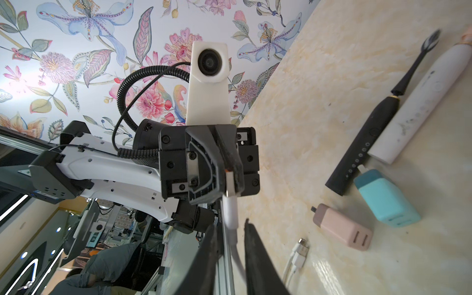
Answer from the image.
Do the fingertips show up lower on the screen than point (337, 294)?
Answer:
No.
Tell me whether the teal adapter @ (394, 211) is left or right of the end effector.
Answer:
Right, I think.
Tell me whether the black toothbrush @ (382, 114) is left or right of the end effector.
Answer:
Right, I think.
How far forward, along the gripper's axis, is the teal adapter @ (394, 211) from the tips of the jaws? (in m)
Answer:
Looks like 0.05 metres.
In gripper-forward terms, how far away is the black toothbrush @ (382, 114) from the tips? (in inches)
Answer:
Still 5 inches.
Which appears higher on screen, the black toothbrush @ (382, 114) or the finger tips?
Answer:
In the photo, the black toothbrush @ (382, 114) appears higher than the finger tips.
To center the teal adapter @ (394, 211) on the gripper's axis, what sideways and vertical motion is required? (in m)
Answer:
You'd move 0.15 metres to the right and 0.03 metres down.
